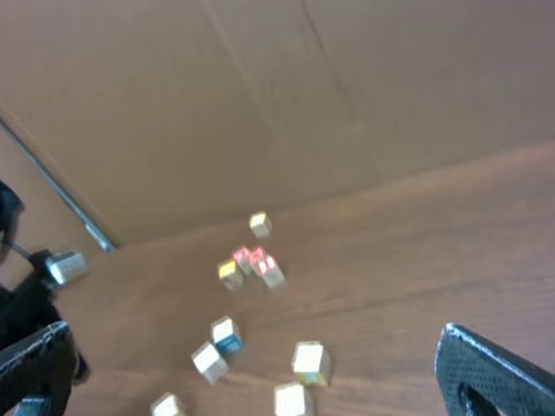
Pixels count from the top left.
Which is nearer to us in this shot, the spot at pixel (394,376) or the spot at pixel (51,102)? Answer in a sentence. Between the spot at pixel (394,376) and the spot at pixel (51,102), the lens is nearest to the spot at pixel (394,376).
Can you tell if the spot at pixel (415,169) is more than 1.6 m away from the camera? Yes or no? no
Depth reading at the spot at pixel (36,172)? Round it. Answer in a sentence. The camera sees the spot at pixel (36,172) at a depth of 1.00 m.
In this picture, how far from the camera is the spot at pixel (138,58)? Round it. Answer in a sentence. Relative to the camera, the spot at pixel (138,58) sits at a depth of 0.68 m.
